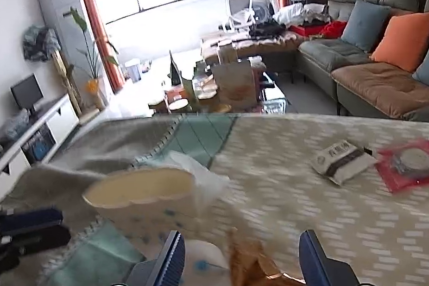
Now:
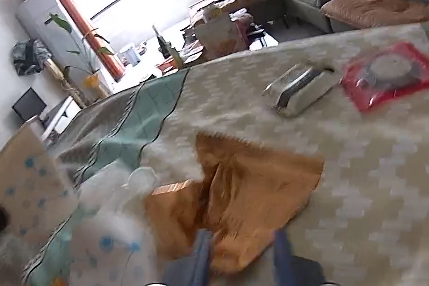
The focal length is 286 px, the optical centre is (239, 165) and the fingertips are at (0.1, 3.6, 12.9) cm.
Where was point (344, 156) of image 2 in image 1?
[380, 225]
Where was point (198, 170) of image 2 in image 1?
[257, 215]
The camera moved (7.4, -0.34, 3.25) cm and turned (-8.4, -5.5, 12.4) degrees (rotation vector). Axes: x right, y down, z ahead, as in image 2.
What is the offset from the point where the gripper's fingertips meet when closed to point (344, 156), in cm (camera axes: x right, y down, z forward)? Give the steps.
Same point in image 1: (380, 225)
Lens distortion: too large to triangulate
Depth by eye ≈ 16.8 cm
Right of the camera ≈ 6.5 cm
Down from the camera ≈ -0.5 cm
Offset = (right, down, depth) - fingertips = (6.5, -0.5, 16.8) - (0.1, 3.6, 12.9) = (6.4, -4.1, 3.9) cm
Would closing now pinch that exact spot? no
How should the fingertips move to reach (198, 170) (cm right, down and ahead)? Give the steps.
Same point in image 1: (257, 215)
Lens distortion: small
Without the rotation = (257, 215) rotated by (8.4, 5.5, -12.4) degrees = (290, 165)
Parallax in x = 290 - 198 = 92 px
Pixels from centre = 290 - 239 = 51 px
Depth = (focal length * move right - pixels from centre * move ahead) / parallax = (286 * 7.4 - 51 * 3.25) / 92 = (2116.4 - 165.75) / 92 = 1950.65 / 92 = 21.2 cm
Right of the camera = (x - centre x) * depth / focal length = (198 - 239) * 21.2 / 286 = -3.0 cm
Down from the camera = (y - centre y) * depth / focal length = (170 - 165) * 21.2 / 286 = 0.4 cm
Offset = (right, down, depth) - fingertips = (-3.0, 0.4, 21.2) - (0.1, 3.6, 12.9) = (-3.1, -3.2, 8.3) cm
Would closing now pinch that exact spot? no
